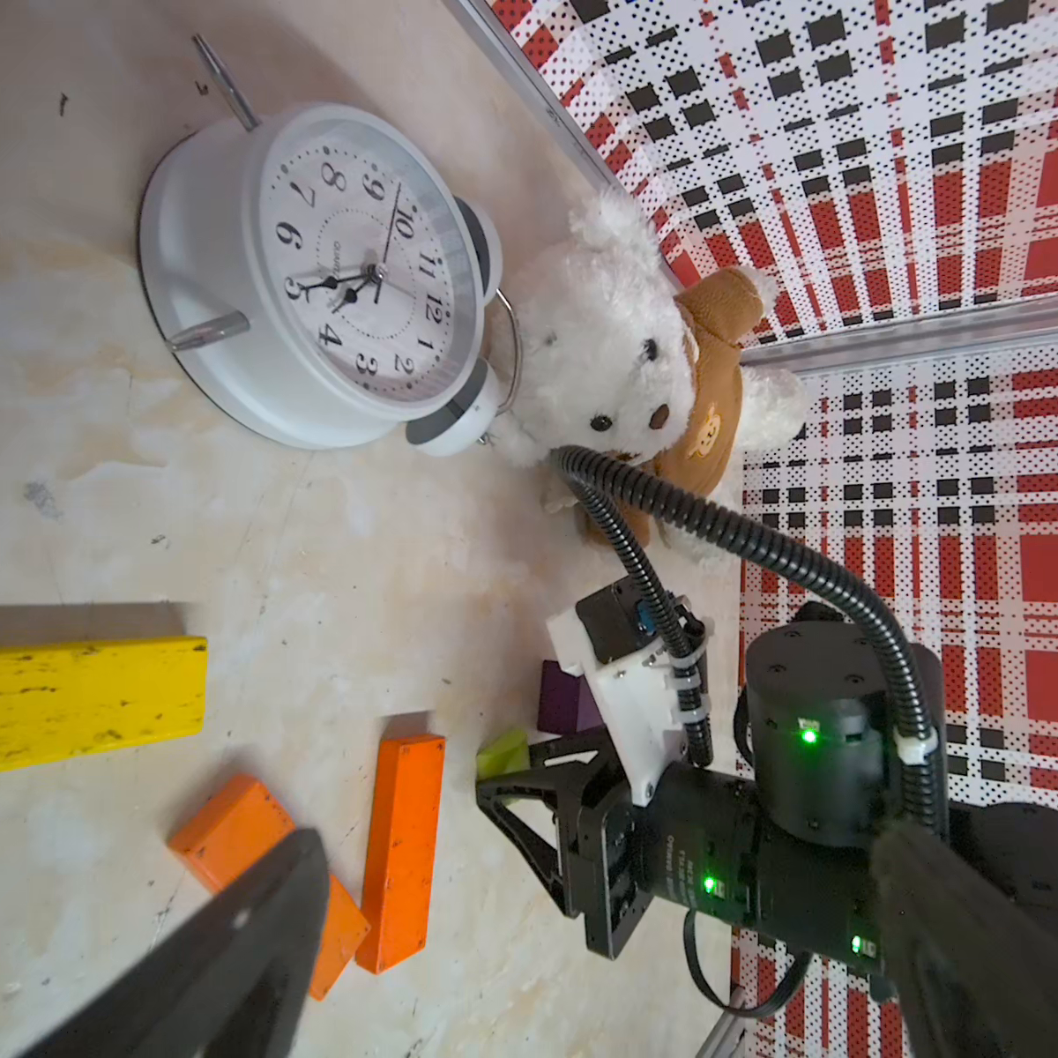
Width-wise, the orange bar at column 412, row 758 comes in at 1.2 inches.
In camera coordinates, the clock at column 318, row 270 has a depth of 8.0 inches.
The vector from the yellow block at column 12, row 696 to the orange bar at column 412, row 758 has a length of 5.8 inches.
